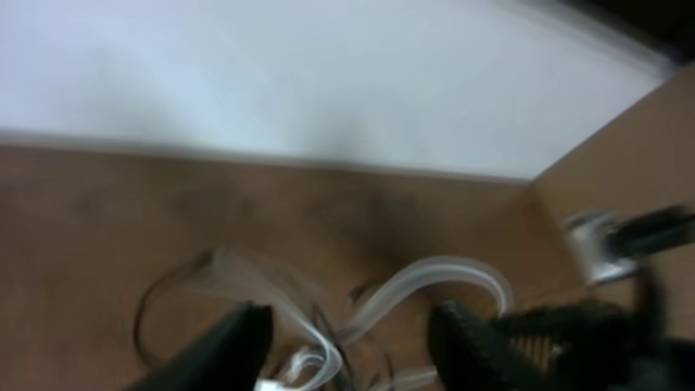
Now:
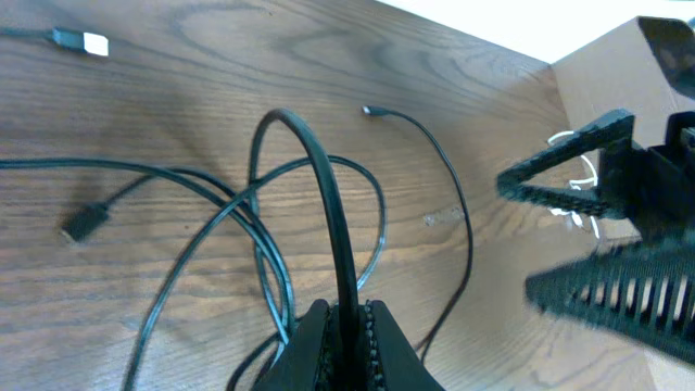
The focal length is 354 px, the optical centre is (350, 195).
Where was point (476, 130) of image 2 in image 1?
[455, 249]
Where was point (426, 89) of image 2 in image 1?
[409, 224]
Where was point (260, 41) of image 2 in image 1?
[289, 213]
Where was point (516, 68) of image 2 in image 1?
[491, 194]
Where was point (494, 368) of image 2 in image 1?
out of view
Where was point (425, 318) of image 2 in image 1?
out of view
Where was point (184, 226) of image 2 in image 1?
hidden
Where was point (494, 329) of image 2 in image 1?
out of view
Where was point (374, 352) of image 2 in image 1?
on the gripper
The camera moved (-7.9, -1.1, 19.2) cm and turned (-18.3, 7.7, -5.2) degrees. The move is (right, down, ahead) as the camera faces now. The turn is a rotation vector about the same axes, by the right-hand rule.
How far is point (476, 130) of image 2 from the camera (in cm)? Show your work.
Match in image 1: (455, 249)
Lens distortion: small
With the camera's turn undone = (455, 249) rotated by (18.3, -7.7, 5.2) degrees = (405, 142)
Parallax in x = 405 - 476 = -71 px
Pixels from centre = 405 - 350 = 55 px
Depth = (focal length × move right - pixels from centre × move ahead) / parallax = (354 × (-7.9) - 55 × 19.2) / (-71) = (-2796.6 - 1056) / (-71) = -3852.6 / (-71) = 54.3 cm
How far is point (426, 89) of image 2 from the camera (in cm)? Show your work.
Match in image 1: (409, 224)
Lens distortion: small
With the camera's turn undone = (409, 224) rotated by (18.3, -7.7, 5.2) degrees = (364, 113)
Parallax in x = 364 - 426 = -62 px
Pixels from centre = 364 - 350 = 14 px
Depth = (focal length × move right - pixels from centre × move ahead) / parallax = (354 × (-7.9) - 14 × 19.2) / (-62) = (-2796.6 - 268.8) / (-62) = -3065.4 / (-62) = 49.4 cm
